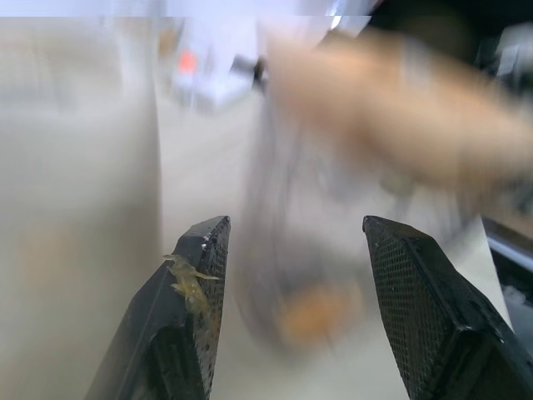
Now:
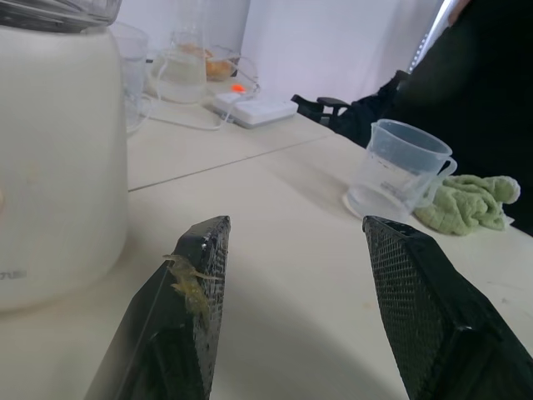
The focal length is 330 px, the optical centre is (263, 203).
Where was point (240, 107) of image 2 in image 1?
[202, 90]
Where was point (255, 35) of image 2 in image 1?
out of view
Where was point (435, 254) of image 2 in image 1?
on the gripper
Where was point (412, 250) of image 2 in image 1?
on the gripper
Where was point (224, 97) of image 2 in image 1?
[182, 80]
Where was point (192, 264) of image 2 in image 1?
on the gripper
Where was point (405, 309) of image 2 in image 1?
on the gripper
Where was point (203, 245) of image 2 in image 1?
on the gripper
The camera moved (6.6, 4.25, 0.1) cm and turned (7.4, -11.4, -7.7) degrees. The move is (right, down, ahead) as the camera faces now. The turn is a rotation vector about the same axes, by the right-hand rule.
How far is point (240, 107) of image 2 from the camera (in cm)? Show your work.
Match in image 1: (202, 90)
Lens distortion: small
Corrected for the turn = (202, 90) rotated by (-7.4, 11.4, 7.7) degrees = (281, 134)
Disparity in x = 281 - 240 = 41 px
Pixels from centre = 281 - 263 = 18 px
Depth = (focal length * move right - pixels from centre * move ahead) / disparity = (330 * 6.6 - 18 * 0.1) / 41 = (2178 - 1.8) / 41 = 2176.2 / 41 = 53.1 cm
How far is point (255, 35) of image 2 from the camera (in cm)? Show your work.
Match in image 1: out of view, so can't triangulate
Estimated depth ≈ 97.7 cm
